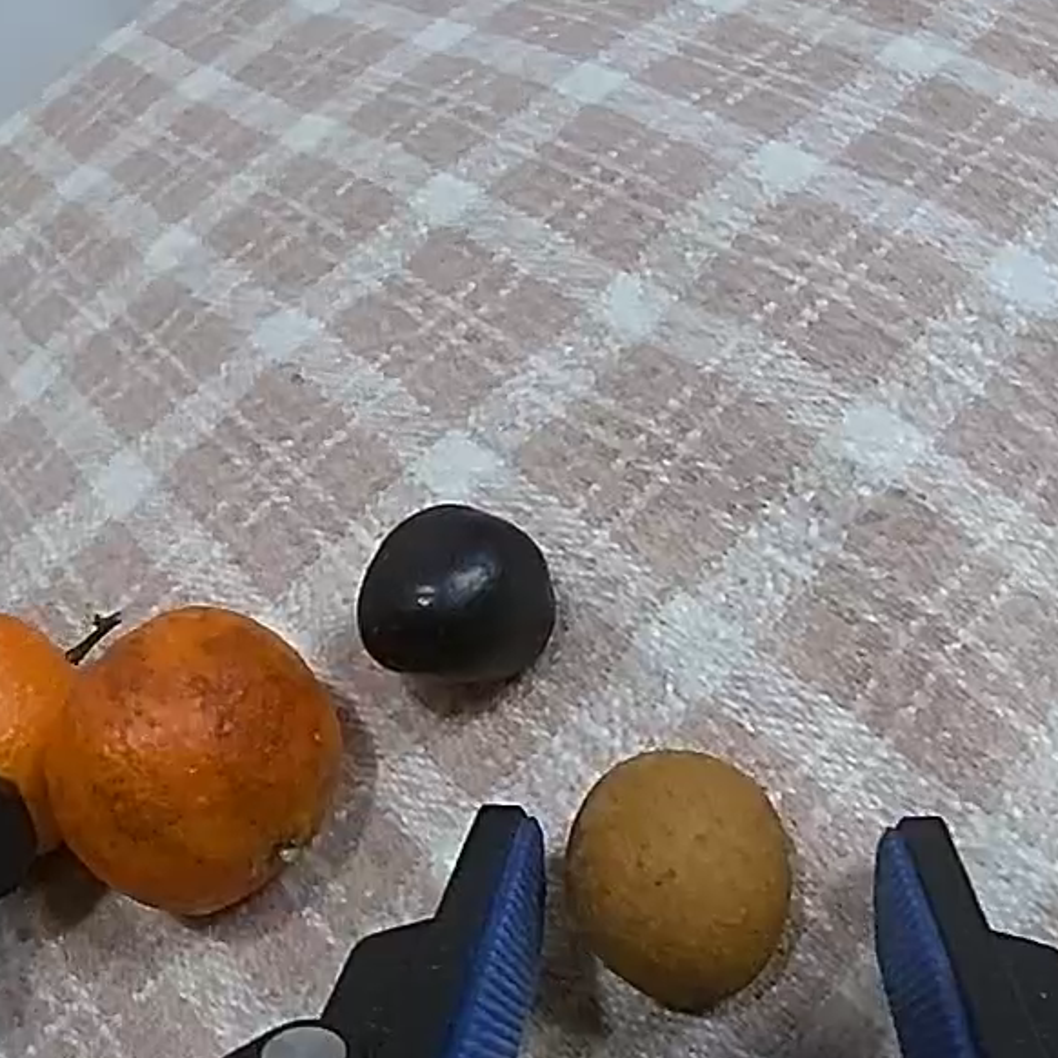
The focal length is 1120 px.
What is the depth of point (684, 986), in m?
0.112
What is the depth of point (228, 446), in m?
0.174
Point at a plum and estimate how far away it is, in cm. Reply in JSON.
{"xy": [455, 591], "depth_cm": 13.4}
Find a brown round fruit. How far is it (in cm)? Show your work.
Pixel: (682, 878)
Opposite edges: (562, 882), (795, 882)
Size in the image = 795 − 562 = 233 px
Real size ≈ 2.5 cm
Distance = focal length × real size ÷ size in the image = 1120 × 2.5 ÷ 233 = 12.0 cm
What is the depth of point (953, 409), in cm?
15.4
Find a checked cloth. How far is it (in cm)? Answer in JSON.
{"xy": [1055, 360], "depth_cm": 15.5}
